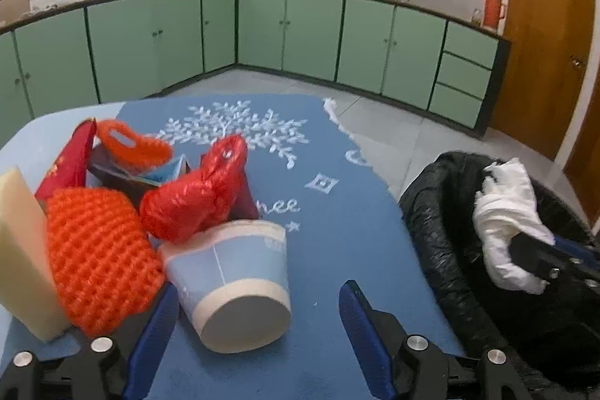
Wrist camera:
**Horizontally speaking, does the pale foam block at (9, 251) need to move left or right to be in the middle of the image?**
right

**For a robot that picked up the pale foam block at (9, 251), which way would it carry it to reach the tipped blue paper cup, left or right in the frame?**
right

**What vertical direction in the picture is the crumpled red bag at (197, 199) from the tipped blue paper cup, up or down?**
up

